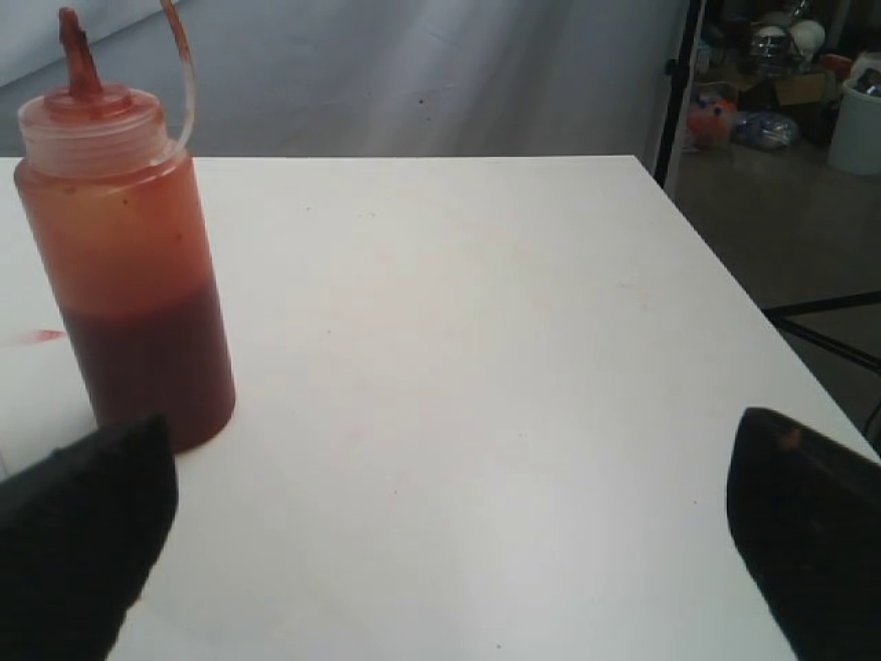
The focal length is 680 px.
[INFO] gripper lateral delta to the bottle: left by 5.1 inches
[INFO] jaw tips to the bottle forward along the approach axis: 6.9 inches
